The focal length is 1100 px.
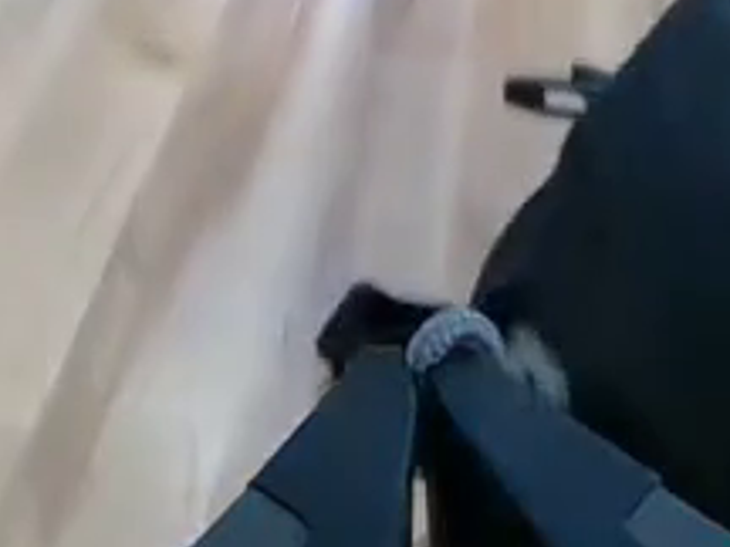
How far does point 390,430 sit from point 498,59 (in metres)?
0.31

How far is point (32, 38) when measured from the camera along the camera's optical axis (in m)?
0.36

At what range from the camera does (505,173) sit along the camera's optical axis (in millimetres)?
337

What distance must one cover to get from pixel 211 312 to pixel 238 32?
0.13m

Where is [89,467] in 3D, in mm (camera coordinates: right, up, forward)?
(-62, -43, 246)

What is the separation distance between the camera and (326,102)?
0.35 m

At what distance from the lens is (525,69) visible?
377 millimetres

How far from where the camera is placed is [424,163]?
0.34 metres

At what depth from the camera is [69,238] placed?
297 millimetres

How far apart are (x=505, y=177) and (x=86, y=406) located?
0.15 meters

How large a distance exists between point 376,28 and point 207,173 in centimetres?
10.1

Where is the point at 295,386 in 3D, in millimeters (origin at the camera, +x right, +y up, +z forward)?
(-17, -27, 269)

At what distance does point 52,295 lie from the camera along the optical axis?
11.08 inches

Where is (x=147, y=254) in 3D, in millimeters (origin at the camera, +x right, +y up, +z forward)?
(-59, 5, 296)

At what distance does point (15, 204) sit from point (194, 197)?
0.05 metres

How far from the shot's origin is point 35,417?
254mm

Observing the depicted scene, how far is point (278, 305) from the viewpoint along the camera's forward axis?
0.29 meters
